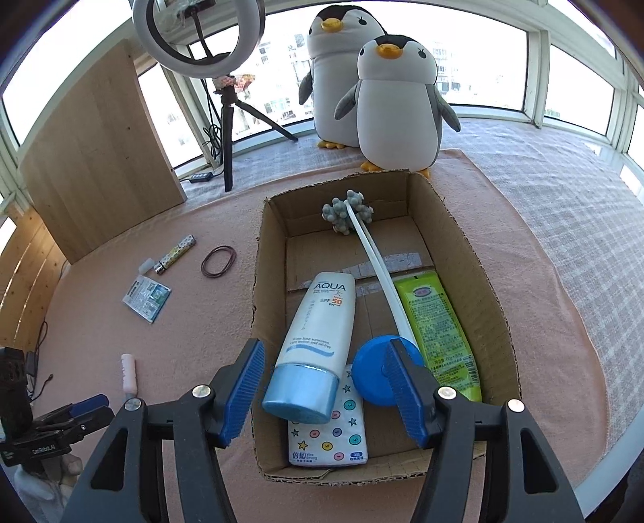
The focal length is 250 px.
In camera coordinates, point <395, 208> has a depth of 27.4 centimetres.
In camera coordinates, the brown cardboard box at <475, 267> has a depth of 16.5 centimetres.
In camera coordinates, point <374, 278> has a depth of 24.3 centimetres.
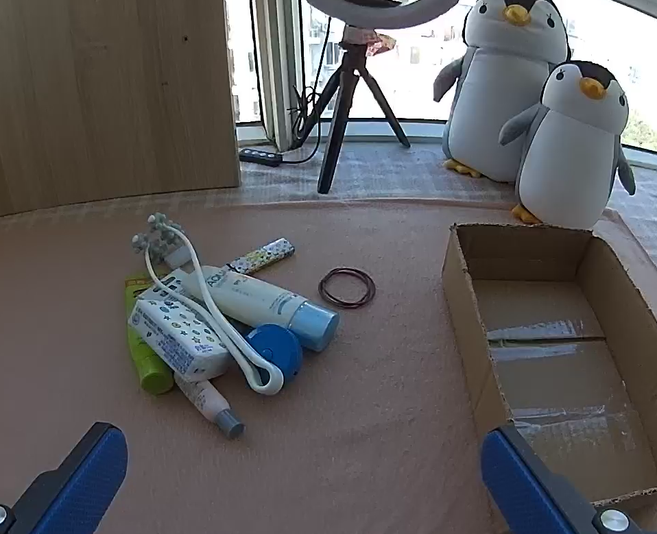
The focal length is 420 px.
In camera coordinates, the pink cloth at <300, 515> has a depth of 24.2 centimetres.
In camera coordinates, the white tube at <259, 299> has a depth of 34.9 centimetres.
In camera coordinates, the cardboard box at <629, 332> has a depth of 31.1 centimetres.
